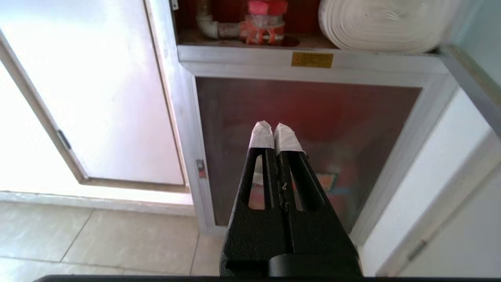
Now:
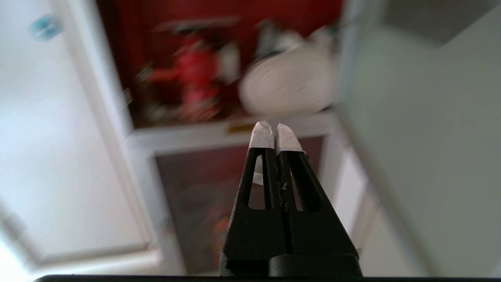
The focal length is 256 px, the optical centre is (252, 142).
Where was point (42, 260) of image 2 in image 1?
[85, 178]
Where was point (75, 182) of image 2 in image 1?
[117, 106]
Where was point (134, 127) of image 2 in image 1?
[177, 42]
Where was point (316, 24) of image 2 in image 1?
out of view
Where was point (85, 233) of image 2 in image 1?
[123, 160]
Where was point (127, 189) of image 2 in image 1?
[167, 122]
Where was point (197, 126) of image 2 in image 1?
[254, 49]
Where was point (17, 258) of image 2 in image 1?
[65, 171]
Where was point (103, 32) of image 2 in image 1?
out of view
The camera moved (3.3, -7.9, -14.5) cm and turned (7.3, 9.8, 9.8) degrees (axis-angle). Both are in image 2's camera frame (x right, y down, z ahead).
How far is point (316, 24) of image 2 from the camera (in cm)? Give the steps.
Same point in image 1: out of view, so can't triangulate
Estimated depth ~ 77.4 cm
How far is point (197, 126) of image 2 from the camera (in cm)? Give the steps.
Same point in image 1: (254, 49)
Lens distortion: small
Without the rotation = (254, 49) rotated by (-7.3, -9.8, -9.8) degrees = (198, 88)
Shift in y = 88 - 126 = -38 px
Pixels from centre = 88 - 142 = -54 px
Depth = (focal length * move down - pixels from centre * move ahead) / shift = (256 * (-7.9) - (-54) * (-14.5)) / (-38) = (-2022.4 - 783) / (-38) = -2805.4 / (-38) = 73.8 cm
